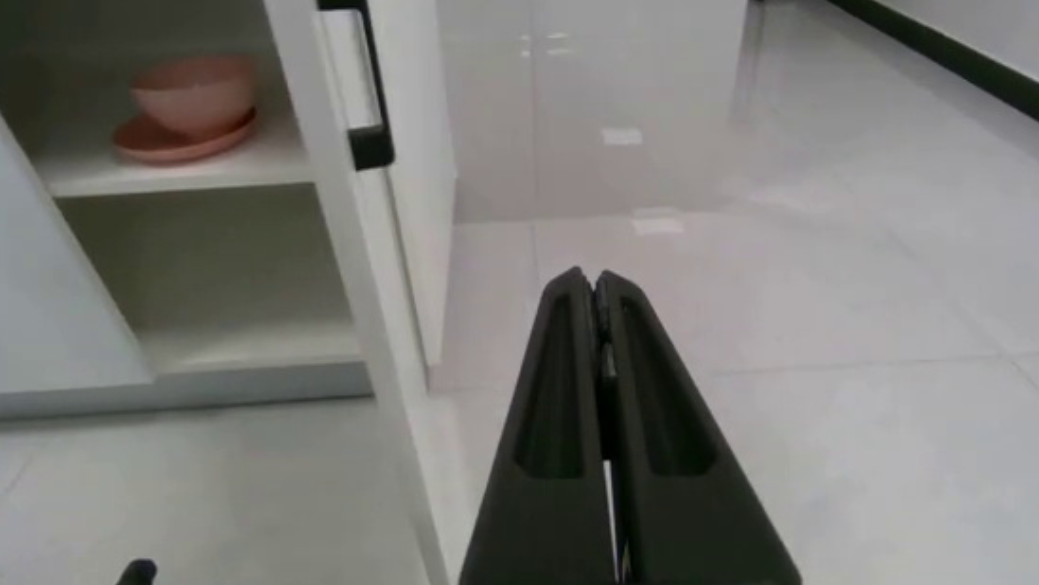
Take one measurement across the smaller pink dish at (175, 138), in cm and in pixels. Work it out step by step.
Physical span ≈ 16.1 cm
Endpoints: (114, 140), (248, 136)
Apparent span = √((248 - 114)² + (140 - 136)²) = 134 px
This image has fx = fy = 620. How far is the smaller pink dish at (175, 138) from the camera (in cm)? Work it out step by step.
Depth = focal length · physical span / apparent span = 620 · 16.1 / 134 = 74.5 cm
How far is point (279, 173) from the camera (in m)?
0.711
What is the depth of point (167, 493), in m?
0.849
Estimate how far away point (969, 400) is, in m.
0.947
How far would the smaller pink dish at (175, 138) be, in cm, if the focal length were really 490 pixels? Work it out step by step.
Depth = focal length · physical span / apparent span = 490 · 16.1 / 134 = 58.9 cm
